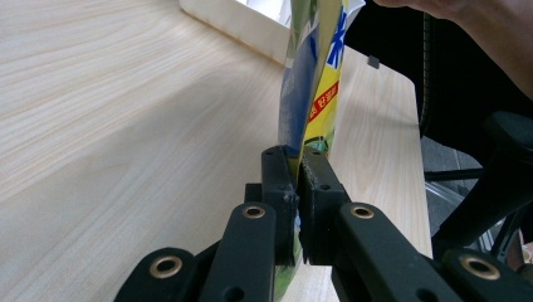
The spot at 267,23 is 1.7 inches above the work surface.
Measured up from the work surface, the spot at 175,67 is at 0.0 inches.
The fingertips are 3.3 inches off the work surface.
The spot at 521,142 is 1.8 inches above the work surface.
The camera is 6.4 inches above the work surface.
